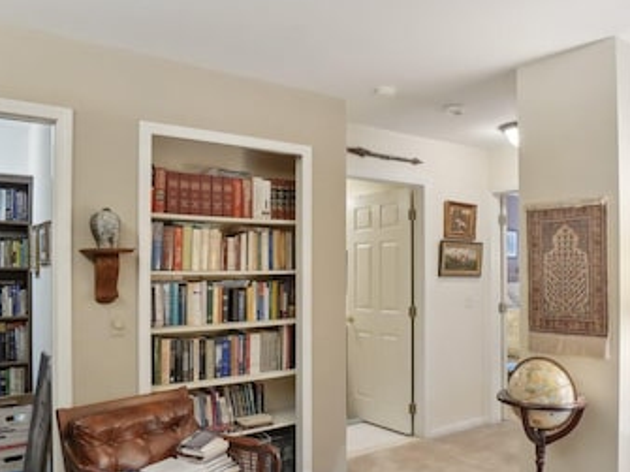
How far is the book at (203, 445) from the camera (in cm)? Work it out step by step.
Edges: (180, 442), (227, 453)
True size ≈ 21.9 cm
Size in the image = √((227 - 180)² + (453 - 442)²) = 48 px
Focal length ≈ 570 px
Distance = focal length × true size / size in the image = 570 × 21.9 / 48 = 260.1 cm
